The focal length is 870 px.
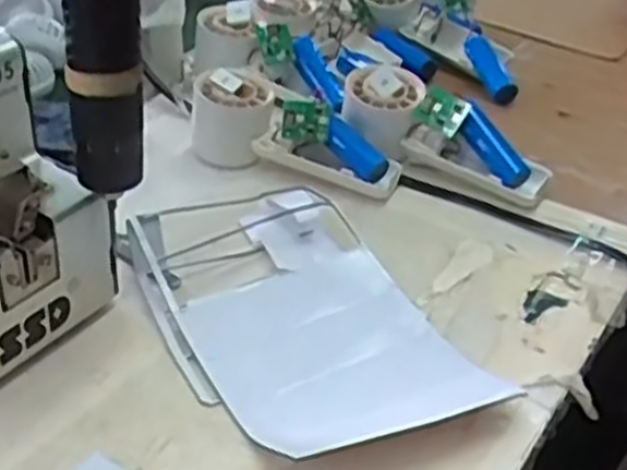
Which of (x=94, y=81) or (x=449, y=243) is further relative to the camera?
(x=449, y=243)

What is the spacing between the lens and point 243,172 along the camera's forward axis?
24.72 inches

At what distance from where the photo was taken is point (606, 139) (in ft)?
2.264

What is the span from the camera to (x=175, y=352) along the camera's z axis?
18.26 inches

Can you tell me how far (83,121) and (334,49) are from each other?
0.371 meters

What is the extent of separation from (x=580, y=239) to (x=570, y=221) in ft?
0.087

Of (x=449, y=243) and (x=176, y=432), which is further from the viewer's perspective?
(x=449, y=243)

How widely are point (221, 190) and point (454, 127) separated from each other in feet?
0.552

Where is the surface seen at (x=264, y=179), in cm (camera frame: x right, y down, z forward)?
(-3.5, -4.0, 62.2)

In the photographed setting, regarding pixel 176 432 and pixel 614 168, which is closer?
pixel 176 432

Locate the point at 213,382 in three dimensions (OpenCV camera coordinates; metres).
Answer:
(-0.052, 0.076, 0.447)

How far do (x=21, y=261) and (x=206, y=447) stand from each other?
0.128m

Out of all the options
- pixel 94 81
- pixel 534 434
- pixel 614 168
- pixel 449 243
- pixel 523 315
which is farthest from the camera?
pixel 614 168

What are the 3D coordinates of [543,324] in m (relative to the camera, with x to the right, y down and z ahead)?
(0.132, 0.051, 0.504)

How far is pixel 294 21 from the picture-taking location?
2.488 ft

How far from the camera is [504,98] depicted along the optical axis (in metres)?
0.730

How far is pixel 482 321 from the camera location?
501 mm

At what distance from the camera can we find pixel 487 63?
75.3 cm

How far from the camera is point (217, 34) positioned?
708 millimetres

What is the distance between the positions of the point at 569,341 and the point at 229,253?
0.208m

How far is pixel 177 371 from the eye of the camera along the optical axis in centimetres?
45.4

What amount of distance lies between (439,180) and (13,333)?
0.316 meters

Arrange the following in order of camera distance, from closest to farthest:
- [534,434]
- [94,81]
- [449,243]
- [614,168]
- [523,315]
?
[94,81] < [534,434] < [523,315] < [449,243] < [614,168]
